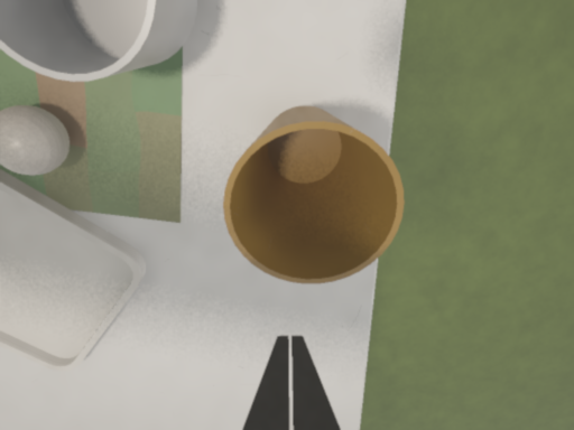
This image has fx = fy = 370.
### How much further away from here is point <46, 299> than the cup at <313, 198>? [millimetres]
66

### I'm trying to figure out if the ball at <31, 140> or point <209, 235> is closer to the camera. Which?
ball at <31, 140>

### Estimate the distance between the camera and point <80, 370>. [millimetres]
355

### If I'm looking through this camera, how far away is point <460, 136>? [millimetres]
884

